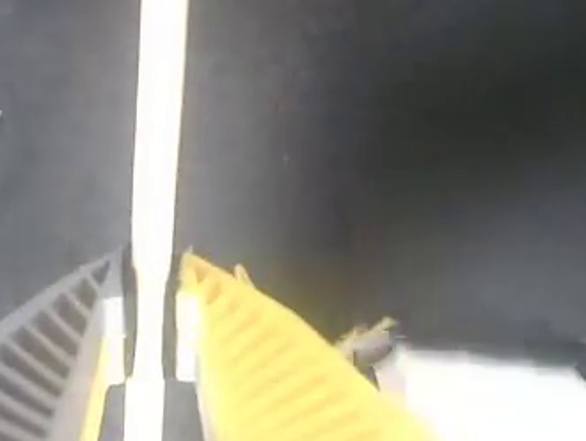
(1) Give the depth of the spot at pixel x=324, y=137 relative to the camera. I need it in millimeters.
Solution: ~174 mm.
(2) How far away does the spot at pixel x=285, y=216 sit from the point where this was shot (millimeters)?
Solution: ~184 mm.
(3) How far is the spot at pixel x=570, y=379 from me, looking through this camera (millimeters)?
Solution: ~212 mm.
